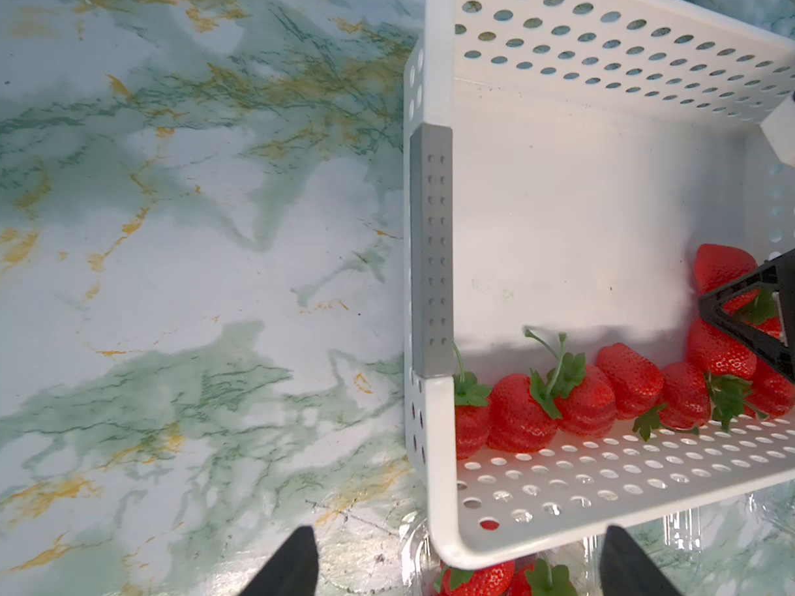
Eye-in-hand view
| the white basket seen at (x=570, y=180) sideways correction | Right 75mm |
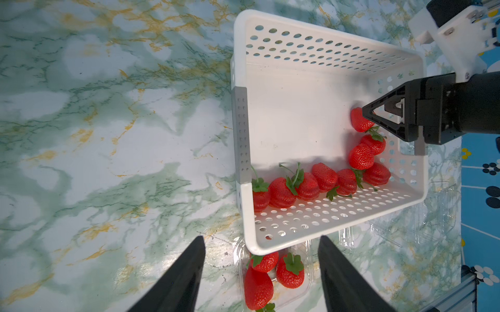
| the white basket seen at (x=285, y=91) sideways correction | Right 42mm |
